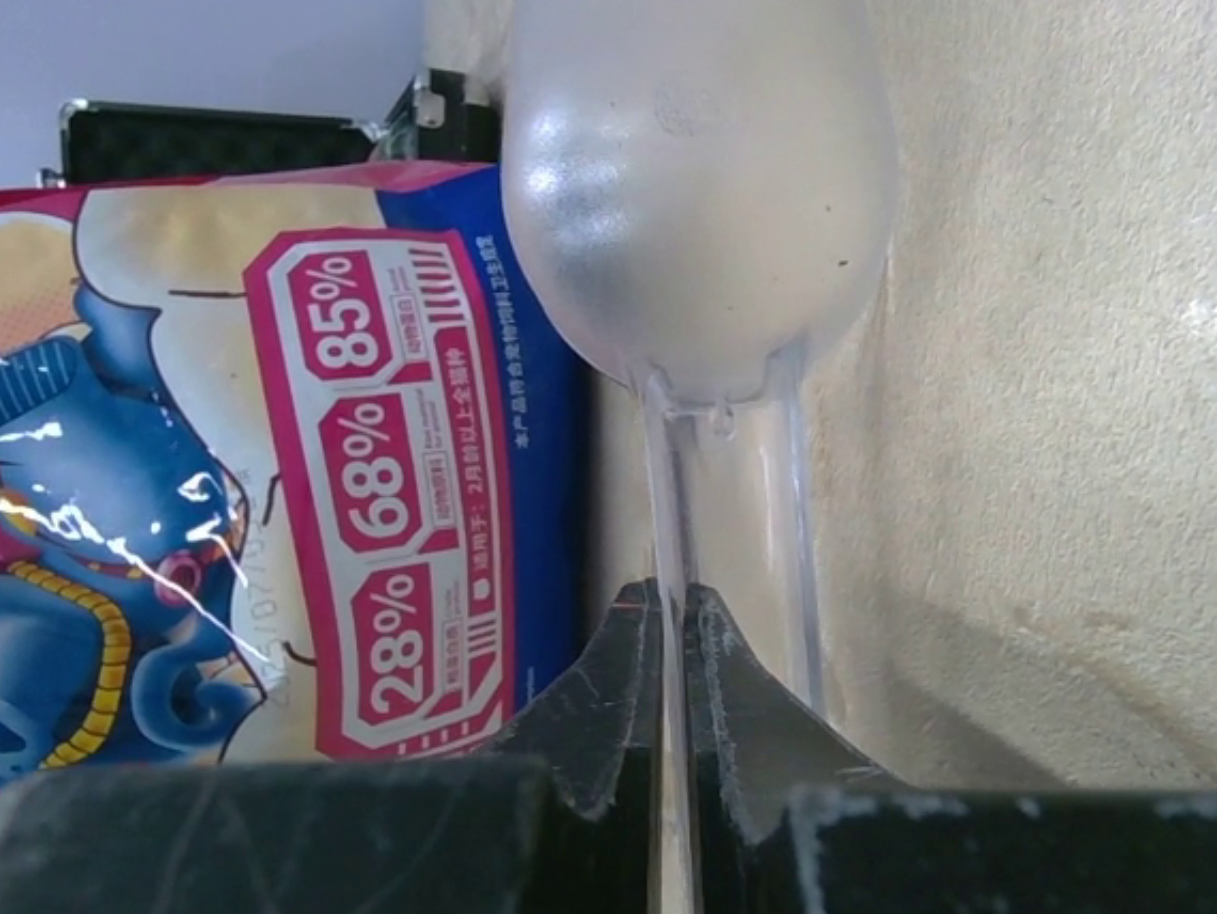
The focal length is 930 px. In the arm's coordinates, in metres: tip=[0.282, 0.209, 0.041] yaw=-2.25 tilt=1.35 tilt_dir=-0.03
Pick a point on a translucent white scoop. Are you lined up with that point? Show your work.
Translucent white scoop: pixel (697, 105)
Going straight down, the gripper lands at: (855, 649)
Offset right in the picture ≈ 0.020 m (measured parallel to the ground, though from here the point appears left of the landing spot)
Offset up in the picture ≈ 0.082 m
Picture right, in the arm's axes = (cos(yaw), sin(yaw)) = (cos(-2.25), sin(-2.25)) = (-0.628, -0.778)
Picture up, in the arm's axes = (-sin(yaw), cos(yaw)) = (0.778, -0.628)
Move = offset right × picture right + offset up × picture up = 0.020 × (-0.628, -0.778) + 0.082 × (0.778, -0.628) = (0.051, -0.067) m
Target = tip + move = (0.282, 0.209) + (0.051, -0.067) = (0.333, 0.142) m
Distance to move = √(0.051² + (-0.067)²) = 0.084 m
Lined up (within 0.02 m)? 0.084 ≥ 0.02, so no
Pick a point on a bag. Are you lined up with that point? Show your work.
Bag: pixel (174, 417)
Going straight down, the gripper lands at: (855, 649)
Offset right in the picture ≈ -0.109 m
Offset up in the picture ≈ 0.051 m
Picture right, in the arm's axes = (cos(yaw), sin(yaw)) = (cos(-2.25), sin(-2.25)) = (-0.628, -0.778)
Picture up, in the arm's axes = (-sin(yaw), cos(yaw)) = (0.778, -0.628)
Move = offset right × picture right + offset up × picture up = -0.109 × (-0.628, -0.778) + 0.051 × (0.778, -0.628) = (0.108, 0.053) m
Target = tip + move = (0.282, 0.209) + (0.108, 0.053) = (0.390, 0.262) m
Distance to move = √(0.108² + 0.053²) = 0.120 m
Lined up (within 0.02 m)? 0.120 ≥ 0.02, so no
